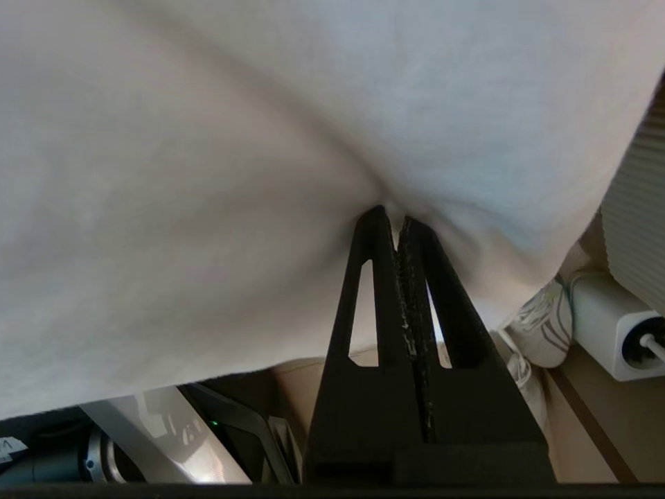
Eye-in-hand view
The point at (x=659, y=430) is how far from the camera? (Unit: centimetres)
53.7
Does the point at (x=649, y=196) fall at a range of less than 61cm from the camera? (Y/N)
Y
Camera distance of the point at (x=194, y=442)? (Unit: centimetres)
51.1
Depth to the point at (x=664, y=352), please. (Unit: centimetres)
56.1
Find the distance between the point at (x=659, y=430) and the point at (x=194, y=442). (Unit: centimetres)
56.9
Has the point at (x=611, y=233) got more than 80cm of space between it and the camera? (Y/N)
N
